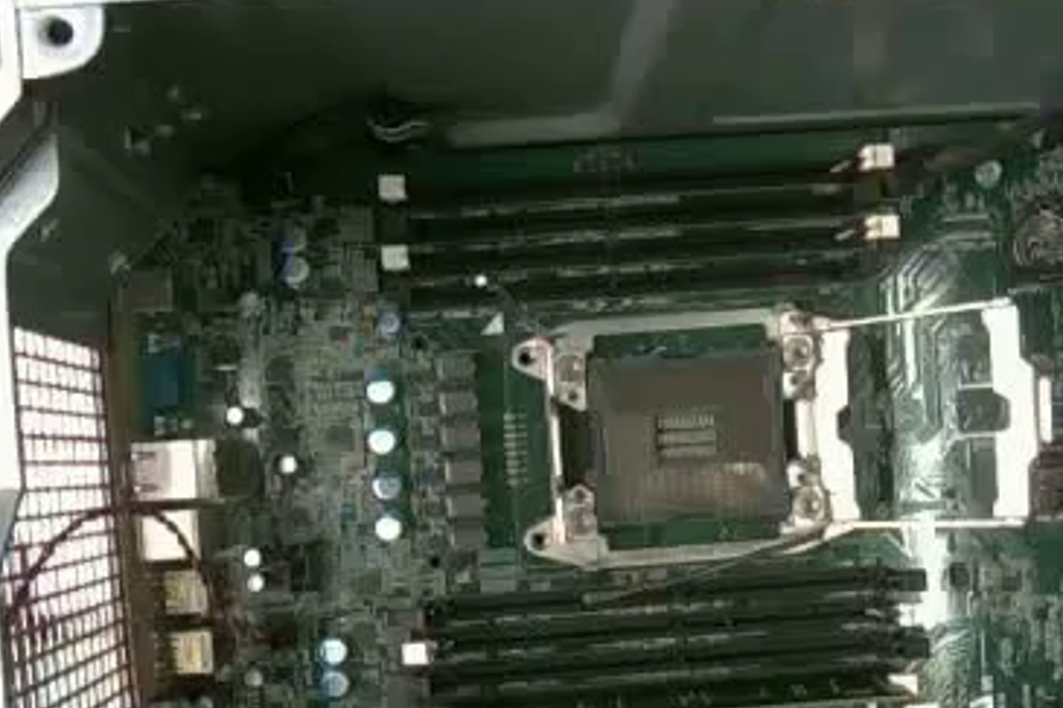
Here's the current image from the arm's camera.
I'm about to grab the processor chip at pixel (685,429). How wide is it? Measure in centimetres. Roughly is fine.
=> 6 cm
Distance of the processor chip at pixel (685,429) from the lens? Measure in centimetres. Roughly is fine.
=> 35 cm
